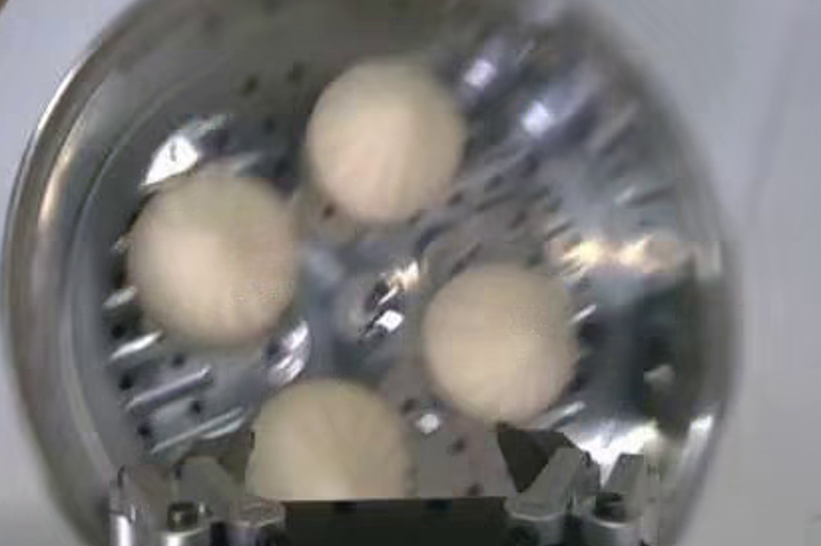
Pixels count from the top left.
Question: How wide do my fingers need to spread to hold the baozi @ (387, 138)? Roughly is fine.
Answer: Around 7 centimeters

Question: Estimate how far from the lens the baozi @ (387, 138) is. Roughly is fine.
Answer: Around 29 centimeters

